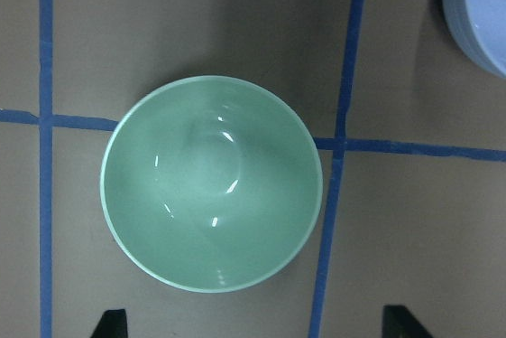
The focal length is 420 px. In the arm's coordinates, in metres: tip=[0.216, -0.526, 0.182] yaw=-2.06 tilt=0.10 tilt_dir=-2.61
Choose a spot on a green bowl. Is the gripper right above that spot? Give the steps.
Green bowl: pixel (210, 183)
Spot straight below the gripper: (216, 197)
Offset right in the image ~ -0.004 m
Offset up in the image ~ 0.012 m
Image right, in the arm's axes = (cos(yaw), sin(yaw)) = (cos(-2.06), sin(-2.06)) = (-0.470, -0.883)
Image up, in the arm's axes = (-sin(yaw), cos(yaw)) = (0.883, -0.470)
Move = offset right * image right + offset up * image up = -0.004 * (-0.470, -0.883) + 0.012 * (0.883, -0.470) = (0.012, -0.002) m
Goal = tip + move = (0.216, -0.526) + (0.012, -0.002) = (0.228, -0.528) m
Length of the move = sqrt(0.012**2 + (-0.002)**2) = 0.012 m
Lined up (within 0.02 m)? 0.012 < 0.02, so yes
